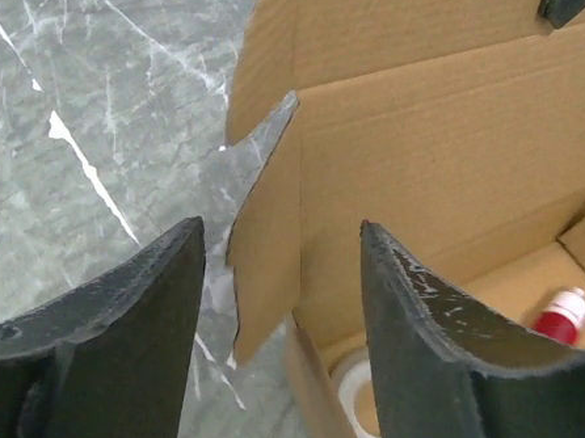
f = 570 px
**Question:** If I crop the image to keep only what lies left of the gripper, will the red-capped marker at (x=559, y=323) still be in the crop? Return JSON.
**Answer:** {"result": "no"}

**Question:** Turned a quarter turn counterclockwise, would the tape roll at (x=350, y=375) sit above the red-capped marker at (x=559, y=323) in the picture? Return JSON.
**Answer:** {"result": "no"}

